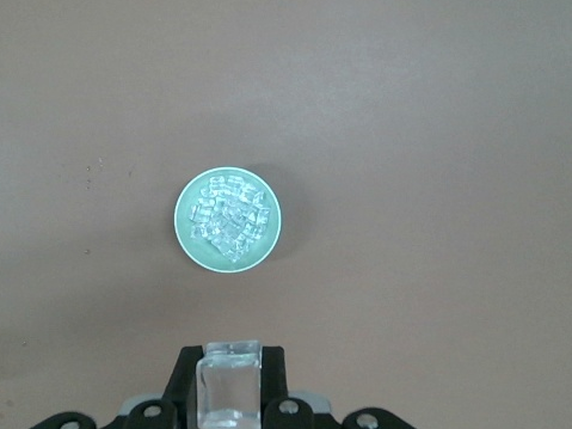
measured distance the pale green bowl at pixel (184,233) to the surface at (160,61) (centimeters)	22.9
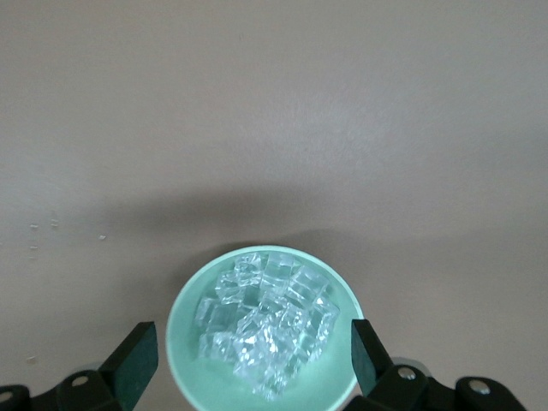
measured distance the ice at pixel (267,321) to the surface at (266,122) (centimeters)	15.2
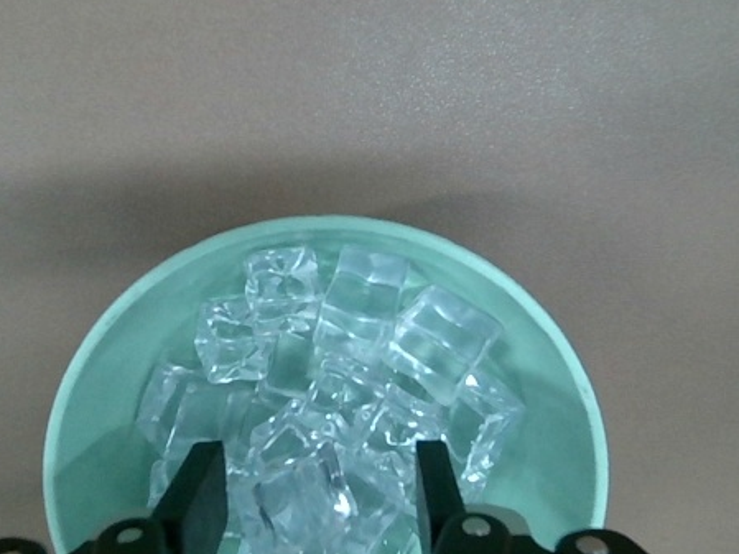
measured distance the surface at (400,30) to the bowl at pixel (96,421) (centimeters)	13.6
